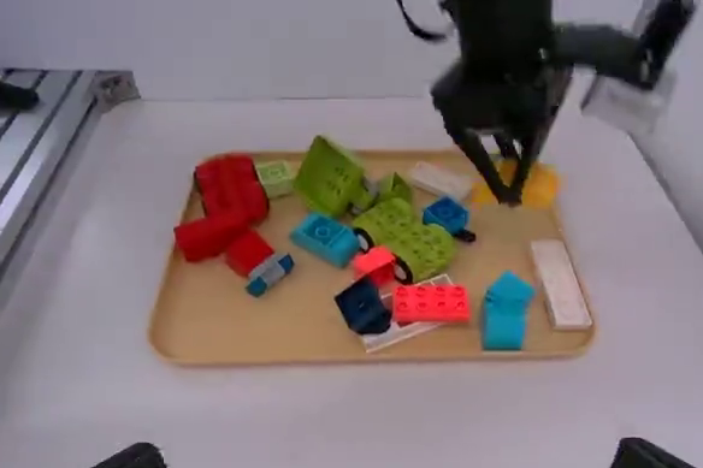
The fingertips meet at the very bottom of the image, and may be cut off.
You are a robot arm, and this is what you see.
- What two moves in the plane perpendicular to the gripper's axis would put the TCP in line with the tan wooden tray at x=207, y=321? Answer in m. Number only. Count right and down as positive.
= -0.156, 0.125
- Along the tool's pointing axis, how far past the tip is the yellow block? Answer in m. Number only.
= 0.284
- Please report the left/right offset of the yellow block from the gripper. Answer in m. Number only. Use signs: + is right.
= 0.115
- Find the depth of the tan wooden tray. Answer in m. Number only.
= 0.405
